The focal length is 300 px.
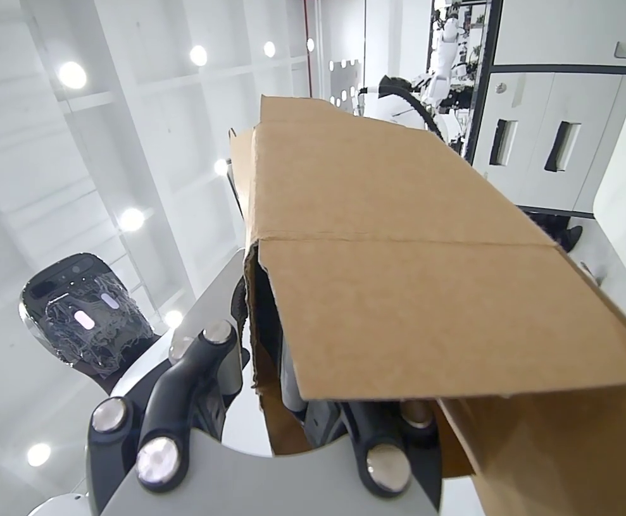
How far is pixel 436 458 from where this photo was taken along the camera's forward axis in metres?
0.066

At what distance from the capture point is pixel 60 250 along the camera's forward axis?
2.717 metres

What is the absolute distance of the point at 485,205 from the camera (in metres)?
0.113

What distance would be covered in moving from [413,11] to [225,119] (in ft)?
13.704

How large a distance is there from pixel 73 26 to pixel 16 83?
1.377 metres

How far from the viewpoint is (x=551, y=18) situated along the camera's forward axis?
635mm

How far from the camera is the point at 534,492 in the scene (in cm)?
8.9

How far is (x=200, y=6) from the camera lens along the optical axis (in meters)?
4.218

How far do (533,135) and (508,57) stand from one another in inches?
7.79

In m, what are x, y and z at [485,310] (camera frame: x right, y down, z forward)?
(0.043, 0.013, 0.081)

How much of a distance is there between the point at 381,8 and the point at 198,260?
5.966 meters

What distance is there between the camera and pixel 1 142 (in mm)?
2231

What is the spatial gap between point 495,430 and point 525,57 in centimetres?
88.7

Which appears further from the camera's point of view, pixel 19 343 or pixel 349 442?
pixel 19 343

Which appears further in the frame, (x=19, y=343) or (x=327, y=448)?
(x=19, y=343)

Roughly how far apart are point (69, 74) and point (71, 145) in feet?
3.001

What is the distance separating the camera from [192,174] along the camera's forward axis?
4.220m

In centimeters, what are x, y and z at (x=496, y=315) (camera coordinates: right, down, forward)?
(4.5, 1.5, 8.0)

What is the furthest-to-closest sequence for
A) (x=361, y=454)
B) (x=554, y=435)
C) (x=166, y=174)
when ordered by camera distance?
1. (x=166, y=174)
2. (x=554, y=435)
3. (x=361, y=454)

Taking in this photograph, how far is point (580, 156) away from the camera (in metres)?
0.768

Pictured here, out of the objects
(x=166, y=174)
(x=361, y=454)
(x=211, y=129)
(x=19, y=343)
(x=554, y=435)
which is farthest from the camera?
(x=211, y=129)

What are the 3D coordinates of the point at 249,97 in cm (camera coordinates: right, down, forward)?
(-113.9, -275.7, 506.7)

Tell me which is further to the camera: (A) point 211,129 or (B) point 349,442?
(A) point 211,129
